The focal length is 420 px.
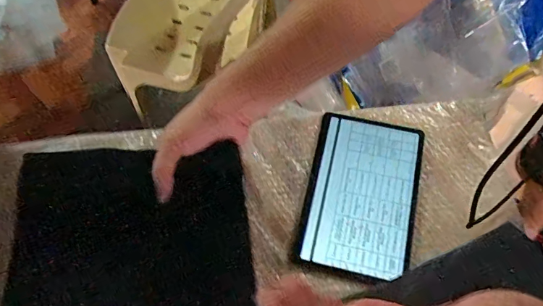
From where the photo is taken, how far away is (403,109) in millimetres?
704

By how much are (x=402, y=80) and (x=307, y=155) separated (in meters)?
0.31

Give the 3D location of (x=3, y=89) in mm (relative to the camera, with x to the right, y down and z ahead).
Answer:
(-1000, -237, 1562)

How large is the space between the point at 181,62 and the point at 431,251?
0.76 metres

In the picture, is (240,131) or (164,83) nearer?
(240,131)

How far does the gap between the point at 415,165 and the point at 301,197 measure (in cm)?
18.7

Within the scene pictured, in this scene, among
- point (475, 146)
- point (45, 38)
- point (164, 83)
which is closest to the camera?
point (475, 146)

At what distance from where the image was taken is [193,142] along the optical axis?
39.5cm

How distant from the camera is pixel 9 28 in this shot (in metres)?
1.80

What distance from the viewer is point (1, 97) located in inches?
61.08

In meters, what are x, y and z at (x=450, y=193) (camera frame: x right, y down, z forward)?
(0.272, 0.061, 0.634)

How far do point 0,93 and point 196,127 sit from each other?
4.938 feet

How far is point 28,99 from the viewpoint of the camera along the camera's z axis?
62.76 inches

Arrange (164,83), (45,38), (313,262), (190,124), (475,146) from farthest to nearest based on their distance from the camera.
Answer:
(45,38)
(164,83)
(475,146)
(313,262)
(190,124)

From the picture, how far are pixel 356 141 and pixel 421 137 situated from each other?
0.349ft

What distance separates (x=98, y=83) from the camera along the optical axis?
1.73 metres

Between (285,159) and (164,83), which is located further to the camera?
(164,83)

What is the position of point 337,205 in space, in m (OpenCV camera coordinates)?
(0.100, 0.080, 0.637)

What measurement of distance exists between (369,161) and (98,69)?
1421 millimetres

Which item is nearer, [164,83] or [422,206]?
[422,206]

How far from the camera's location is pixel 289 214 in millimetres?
638

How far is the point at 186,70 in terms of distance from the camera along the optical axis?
107.2cm

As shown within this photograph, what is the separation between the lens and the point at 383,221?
62.4 cm
